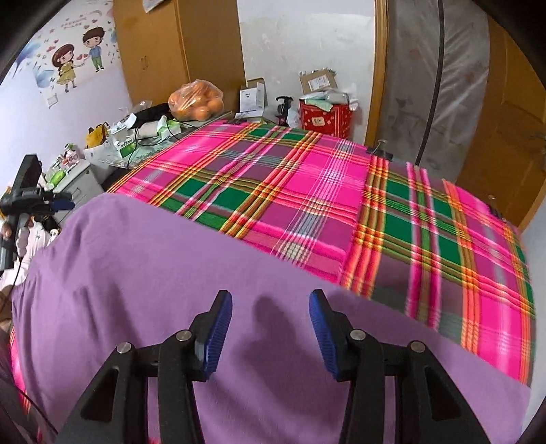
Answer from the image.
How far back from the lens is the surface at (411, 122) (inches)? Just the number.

44

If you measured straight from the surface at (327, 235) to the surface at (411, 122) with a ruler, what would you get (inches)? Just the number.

64

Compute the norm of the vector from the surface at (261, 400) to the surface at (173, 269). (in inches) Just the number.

5

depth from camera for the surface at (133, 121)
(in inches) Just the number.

30

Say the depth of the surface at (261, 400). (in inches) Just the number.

4

